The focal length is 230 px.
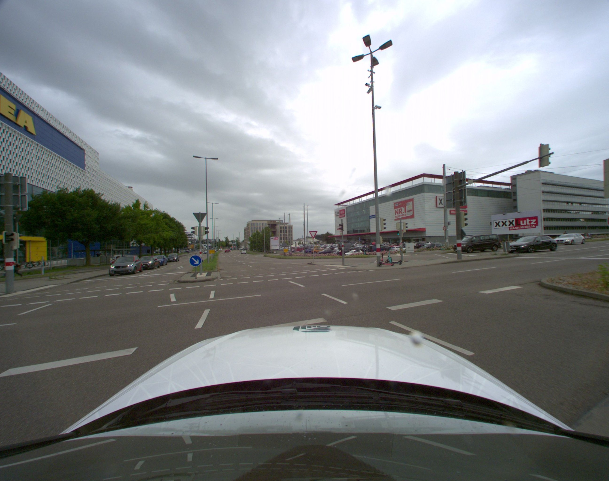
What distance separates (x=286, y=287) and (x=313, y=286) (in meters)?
1.03

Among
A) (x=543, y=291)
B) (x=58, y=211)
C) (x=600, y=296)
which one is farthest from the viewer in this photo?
(x=58, y=211)

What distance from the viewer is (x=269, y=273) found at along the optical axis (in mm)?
14415

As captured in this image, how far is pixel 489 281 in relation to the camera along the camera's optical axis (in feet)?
24.8

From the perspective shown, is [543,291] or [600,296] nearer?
[600,296]

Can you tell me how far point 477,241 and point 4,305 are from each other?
34.4 metres

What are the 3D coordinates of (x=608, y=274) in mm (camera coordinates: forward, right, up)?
(6580, 8653, -998)

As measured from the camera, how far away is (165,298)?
7.83 m

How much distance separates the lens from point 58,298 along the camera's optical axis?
9302 mm

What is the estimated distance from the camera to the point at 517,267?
10607mm

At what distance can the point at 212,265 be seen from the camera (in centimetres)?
2267

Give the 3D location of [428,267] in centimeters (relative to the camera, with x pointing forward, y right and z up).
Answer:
(1293, 680, -157)

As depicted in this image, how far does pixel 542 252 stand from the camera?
19.0 meters

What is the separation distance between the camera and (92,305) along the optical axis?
7353 millimetres

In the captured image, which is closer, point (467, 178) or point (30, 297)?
point (30, 297)

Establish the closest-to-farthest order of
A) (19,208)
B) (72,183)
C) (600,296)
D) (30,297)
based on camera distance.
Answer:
(600,296)
(30,297)
(19,208)
(72,183)

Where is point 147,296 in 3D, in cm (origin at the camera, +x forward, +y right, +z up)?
(841, -596, -210)

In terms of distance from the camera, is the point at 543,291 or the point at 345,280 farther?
the point at 345,280

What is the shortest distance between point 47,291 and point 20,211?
15.5 feet

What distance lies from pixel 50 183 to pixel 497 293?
7584 centimetres

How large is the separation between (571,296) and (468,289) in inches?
77.7

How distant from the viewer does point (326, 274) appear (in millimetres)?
12088

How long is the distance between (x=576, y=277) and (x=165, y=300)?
12.2 meters
